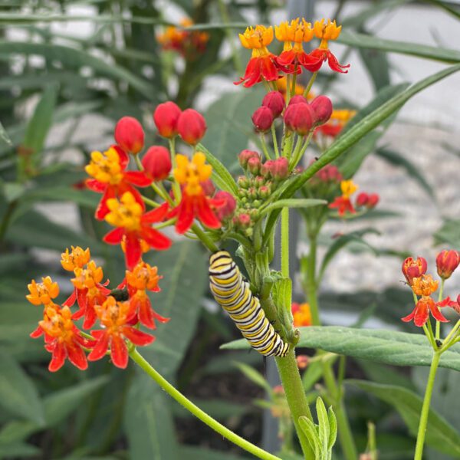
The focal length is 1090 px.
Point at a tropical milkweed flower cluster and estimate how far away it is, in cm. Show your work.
Pixel: (95, 312)
Endpoints: (31, 333), (158, 290)
Apparent size = sqrt((158 - 31)**2 + (333 - 290)**2) = 134 px
Actual size ~ 4.0 cm
Distance from the camera = focal length * actual size / apparent size = 1090 * 4.0 / 134 = 32.5 cm
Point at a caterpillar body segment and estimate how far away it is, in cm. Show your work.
Pixel: (243, 306)
Endpoints: (211, 256), (276, 356)
Apparent size = sqrt((276 - 211)**2 + (356 - 256)**2) = 119 px
Actual size ~ 3.4 cm
Distance from the camera = focal length * actual size / apparent size = 1090 * 3.4 / 119 = 31.1 cm
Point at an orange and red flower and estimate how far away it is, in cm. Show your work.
Pixel: (194, 194)
Endpoints: (189, 228), (193, 155)
Apparent size = sqrt((193 - 189)**2 + (228 - 155)**2) = 73 px
Actual size ~ 2.0 cm
Distance from the camera = focal length * actual size / apparent size = 1090 * 2.0 / 73 = 29.9 cm
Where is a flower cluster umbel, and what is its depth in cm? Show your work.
Pixel: (429, 287)
Endpoints: (421, 326), (441, 251)
Apparent size = sqrt((441 - 421)**2 + (326 - 251)**2) = 78 px
Actual size ~ 2.5 cm
Distance from the camera = focal length * actual size / apparent size = 1090 * 2.5 / 78 = 34.9 cm
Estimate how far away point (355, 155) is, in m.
0.52
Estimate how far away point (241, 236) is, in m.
0.32
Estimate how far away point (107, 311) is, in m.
0.31
